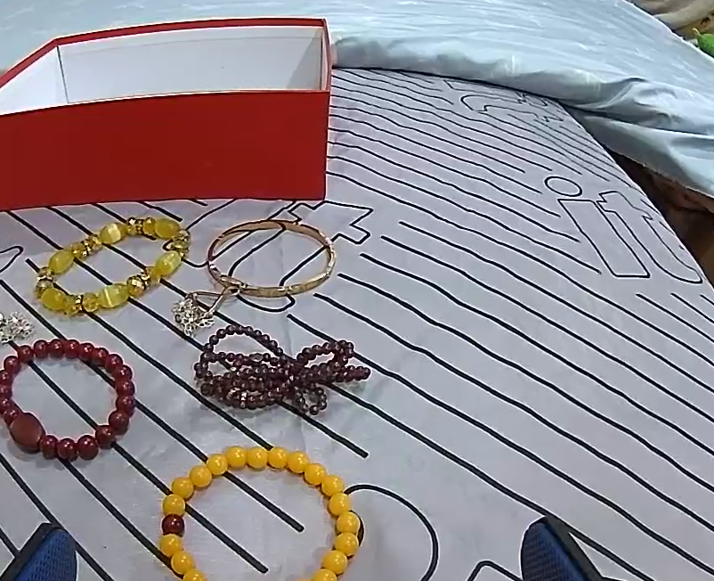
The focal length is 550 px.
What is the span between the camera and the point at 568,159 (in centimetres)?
38.5

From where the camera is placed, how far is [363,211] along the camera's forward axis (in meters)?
0.30

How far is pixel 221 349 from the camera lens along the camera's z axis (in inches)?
8.72

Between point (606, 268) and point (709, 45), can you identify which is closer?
point (606, 268)

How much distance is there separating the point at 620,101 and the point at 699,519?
17.96 inches

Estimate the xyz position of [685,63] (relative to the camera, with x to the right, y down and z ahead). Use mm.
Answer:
(543, -391, 738)

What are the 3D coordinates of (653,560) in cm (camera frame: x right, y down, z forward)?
(11.2, 9.2, 16.3)

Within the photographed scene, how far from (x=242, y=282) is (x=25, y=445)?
0.402ft

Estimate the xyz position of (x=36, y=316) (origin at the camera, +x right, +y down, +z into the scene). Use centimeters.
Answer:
(-14.9, 0.8, 22.8)

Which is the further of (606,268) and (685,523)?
(606,268)

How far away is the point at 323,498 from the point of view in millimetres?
175

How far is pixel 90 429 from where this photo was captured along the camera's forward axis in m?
0.19

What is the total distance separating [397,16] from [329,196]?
1.168 ft

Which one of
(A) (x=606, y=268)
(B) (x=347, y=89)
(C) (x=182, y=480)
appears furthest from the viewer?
(B) (x=347, y=89)

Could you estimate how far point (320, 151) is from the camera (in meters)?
0.29

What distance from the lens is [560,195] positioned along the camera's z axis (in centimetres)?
34.0

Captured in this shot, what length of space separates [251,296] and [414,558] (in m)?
0.14

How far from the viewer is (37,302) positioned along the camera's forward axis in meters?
0.23

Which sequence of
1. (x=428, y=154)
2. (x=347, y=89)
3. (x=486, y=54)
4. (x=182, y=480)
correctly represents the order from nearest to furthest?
(x=182, y=480) → (x=428, y=154) → (x=347, y=89) → (x=486, y=54)

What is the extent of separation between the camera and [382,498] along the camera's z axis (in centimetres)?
17.7

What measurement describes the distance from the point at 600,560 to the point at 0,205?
36.1 centimetres

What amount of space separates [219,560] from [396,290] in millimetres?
145

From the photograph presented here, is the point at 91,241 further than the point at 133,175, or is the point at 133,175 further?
the point at 133,175
